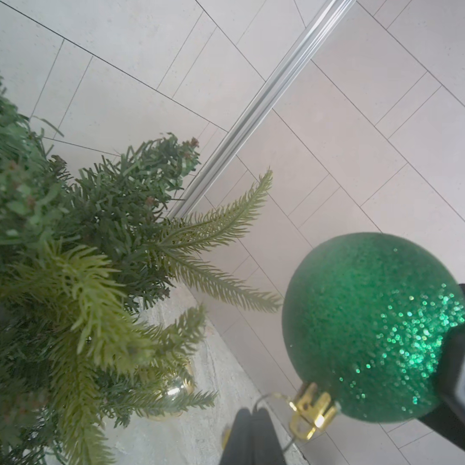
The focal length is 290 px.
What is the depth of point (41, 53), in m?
0.331
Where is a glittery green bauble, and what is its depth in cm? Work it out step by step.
Location: (373, 299)
Edge pixels: (341, 406), (400, 238)
Apparent span = √((400 - 341)² + (406 - 238)²) = 178 px
Physical span ≈ 5.2 cm
Distance from the camera = focal length × physical span / apparent span = 290 × 5.2 / 178 = 8.5 cm
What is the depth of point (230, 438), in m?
0.078
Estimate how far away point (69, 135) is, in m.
0.428
